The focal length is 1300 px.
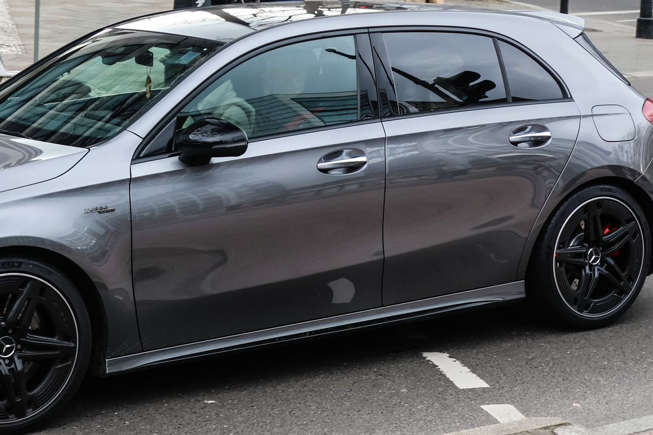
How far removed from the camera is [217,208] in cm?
497

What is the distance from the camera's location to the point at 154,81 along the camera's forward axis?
5.23 meters

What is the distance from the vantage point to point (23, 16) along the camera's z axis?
20.9m

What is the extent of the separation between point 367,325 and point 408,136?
0.81 meters

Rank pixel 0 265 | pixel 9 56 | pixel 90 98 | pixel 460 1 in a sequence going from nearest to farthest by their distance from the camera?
pixel 0 265
pixel 90 98
pixel 9 56
pixel 460 1

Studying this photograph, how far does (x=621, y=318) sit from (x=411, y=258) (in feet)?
4.70

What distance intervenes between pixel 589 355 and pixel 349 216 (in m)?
1.38

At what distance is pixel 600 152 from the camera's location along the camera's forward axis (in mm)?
6076

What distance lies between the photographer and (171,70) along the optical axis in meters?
5.27

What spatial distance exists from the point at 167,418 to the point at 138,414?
0.39 feet

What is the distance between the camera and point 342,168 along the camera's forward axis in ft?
17.3

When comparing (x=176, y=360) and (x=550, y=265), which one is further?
(x=550, y=265)

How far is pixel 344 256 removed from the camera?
5337mm

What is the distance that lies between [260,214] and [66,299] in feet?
2.78

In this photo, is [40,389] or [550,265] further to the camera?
[550,265]

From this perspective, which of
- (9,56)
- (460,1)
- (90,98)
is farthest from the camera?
(460,1)

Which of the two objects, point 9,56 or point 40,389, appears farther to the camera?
point 9,56

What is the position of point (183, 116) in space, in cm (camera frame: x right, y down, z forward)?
(-56, -40, 506)

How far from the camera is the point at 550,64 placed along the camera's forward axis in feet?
20.2

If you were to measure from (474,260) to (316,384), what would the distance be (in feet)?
2.97

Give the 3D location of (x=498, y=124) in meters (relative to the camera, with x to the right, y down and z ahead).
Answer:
(0.75, -0.41, 5.82)

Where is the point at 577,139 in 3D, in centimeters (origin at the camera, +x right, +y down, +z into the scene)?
(112, -36, 601)

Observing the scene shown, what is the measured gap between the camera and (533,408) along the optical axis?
17.2 ft
